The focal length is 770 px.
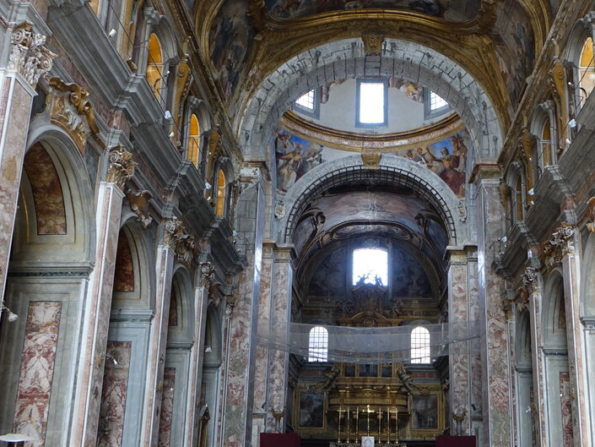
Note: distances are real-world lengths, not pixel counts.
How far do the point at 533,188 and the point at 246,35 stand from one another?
32.3ft

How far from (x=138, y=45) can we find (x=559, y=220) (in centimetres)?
997

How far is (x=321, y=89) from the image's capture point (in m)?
34.9

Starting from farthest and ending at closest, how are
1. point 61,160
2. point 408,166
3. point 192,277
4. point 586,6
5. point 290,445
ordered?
1. point 408,166
2. point 290,445
3. point 192,277
4. point 586,6
5. point 61,160

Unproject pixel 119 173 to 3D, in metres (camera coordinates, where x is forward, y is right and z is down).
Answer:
(14.38, -3.23, -0.91)

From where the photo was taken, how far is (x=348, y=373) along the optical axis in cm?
4364

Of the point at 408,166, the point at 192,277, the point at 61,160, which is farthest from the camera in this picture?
the point at 408,166

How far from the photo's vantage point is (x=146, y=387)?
16619 mm

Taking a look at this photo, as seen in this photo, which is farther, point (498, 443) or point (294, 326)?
point (294, 326)

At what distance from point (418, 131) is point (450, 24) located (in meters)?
10.5

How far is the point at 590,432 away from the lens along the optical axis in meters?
15.1

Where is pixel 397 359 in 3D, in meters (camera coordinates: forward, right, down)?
(32.54, 4.30, 5.80)

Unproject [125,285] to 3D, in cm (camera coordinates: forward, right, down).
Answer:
(1719, -374, 135)

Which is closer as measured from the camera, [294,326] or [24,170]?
[24,170]

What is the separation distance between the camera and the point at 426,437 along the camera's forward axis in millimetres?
41376

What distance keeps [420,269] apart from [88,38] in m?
36.2

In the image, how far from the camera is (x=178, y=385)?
65.9ft

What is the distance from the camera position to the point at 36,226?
543 inches

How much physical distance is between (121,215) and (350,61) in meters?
12.9

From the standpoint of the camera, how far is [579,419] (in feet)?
50.6

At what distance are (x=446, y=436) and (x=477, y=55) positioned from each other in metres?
14.2

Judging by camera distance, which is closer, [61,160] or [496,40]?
[61,160]

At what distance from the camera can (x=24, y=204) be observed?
45.0ft
